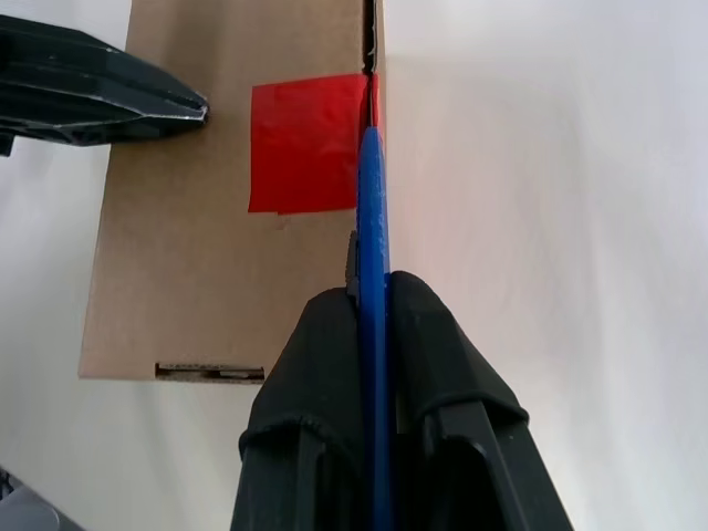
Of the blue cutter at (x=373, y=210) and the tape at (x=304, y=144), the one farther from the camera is the tape.
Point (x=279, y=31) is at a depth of 13.2 centimeters.
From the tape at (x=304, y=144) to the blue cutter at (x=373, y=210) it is 4.3 centimeters.
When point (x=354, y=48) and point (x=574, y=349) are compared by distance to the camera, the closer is point (x=354, y=48).
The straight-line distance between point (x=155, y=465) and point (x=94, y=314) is 11.2 centimeters.
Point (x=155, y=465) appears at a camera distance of 20.1 centimeters.
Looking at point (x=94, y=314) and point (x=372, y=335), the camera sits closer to point (x=372, y=335).
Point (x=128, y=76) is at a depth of 12.0 centimeters.
